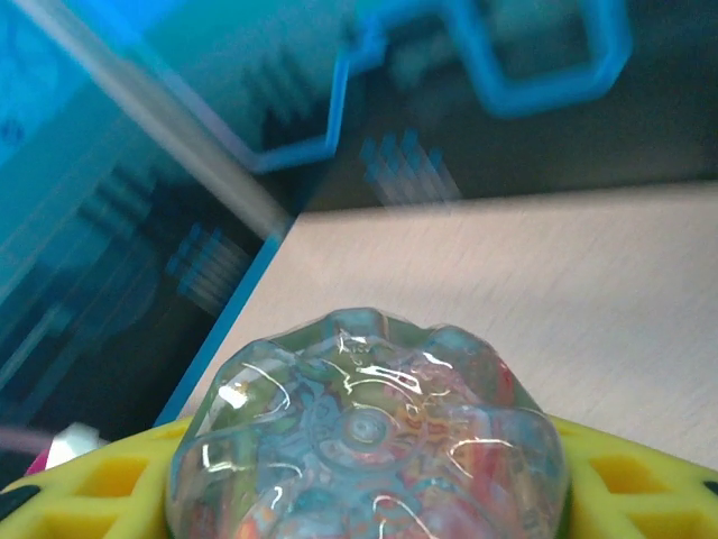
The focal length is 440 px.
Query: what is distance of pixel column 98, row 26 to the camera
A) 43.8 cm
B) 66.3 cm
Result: B) 66.3 cm
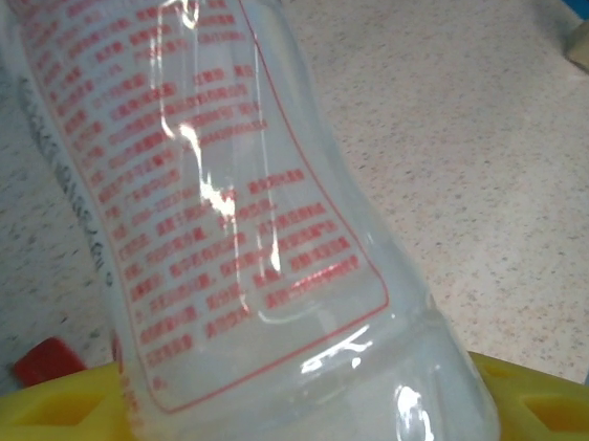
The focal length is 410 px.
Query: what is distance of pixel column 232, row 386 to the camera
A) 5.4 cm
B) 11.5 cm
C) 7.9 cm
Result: A) 5.4 cm
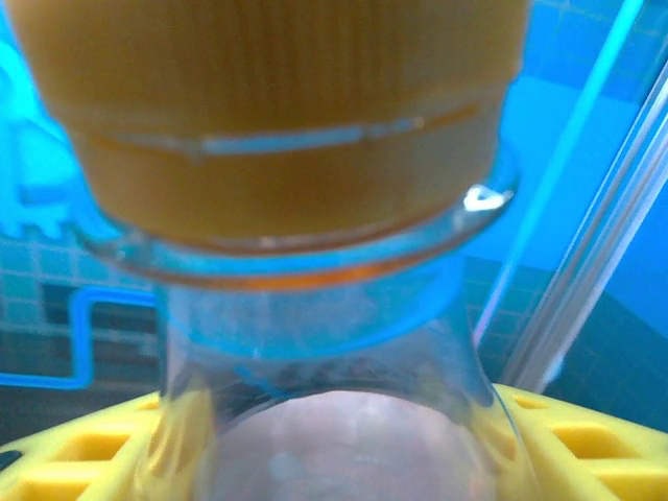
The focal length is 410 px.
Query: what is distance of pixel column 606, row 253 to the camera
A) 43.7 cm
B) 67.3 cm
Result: A) 43.7 cm
